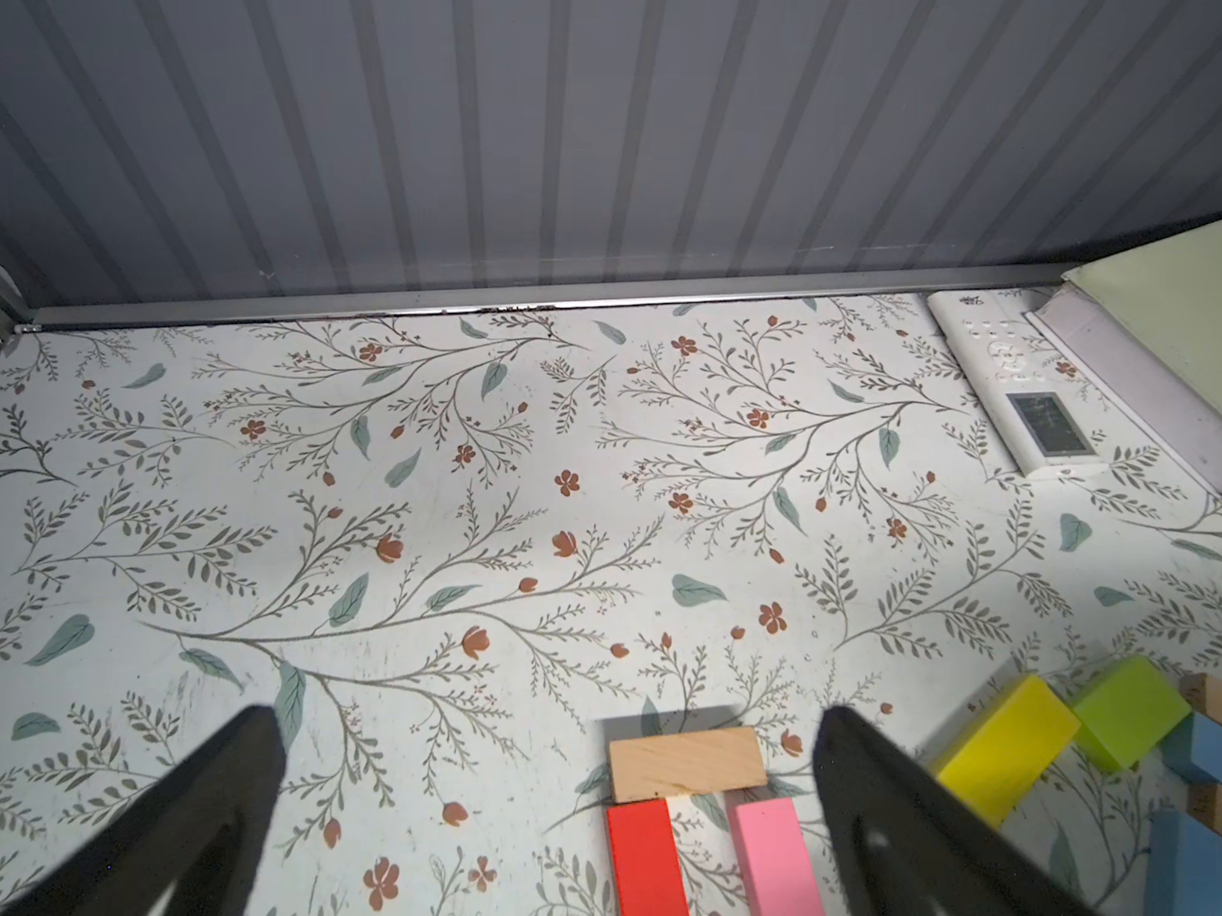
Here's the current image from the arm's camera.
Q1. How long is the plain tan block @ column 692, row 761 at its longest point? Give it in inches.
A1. Taking its longest dimension, the plain tan block @ column 692, row 761 measures about 2.9 inches.

